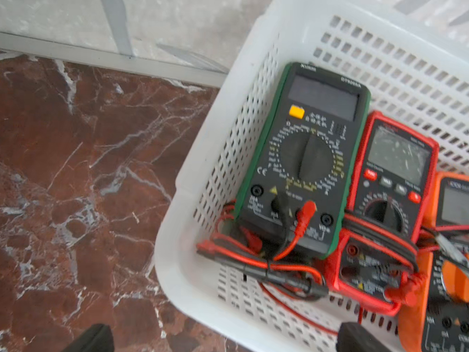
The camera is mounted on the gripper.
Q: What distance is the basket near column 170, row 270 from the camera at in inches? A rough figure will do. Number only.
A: 6
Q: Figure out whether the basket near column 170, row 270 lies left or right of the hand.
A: left
